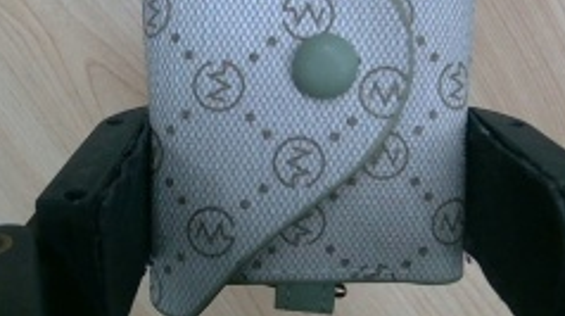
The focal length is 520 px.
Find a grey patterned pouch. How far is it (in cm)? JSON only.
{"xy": [312, 48], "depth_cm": 7.6}
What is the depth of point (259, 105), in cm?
7.7
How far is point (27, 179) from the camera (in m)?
0.227
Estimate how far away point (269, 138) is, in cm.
7.8
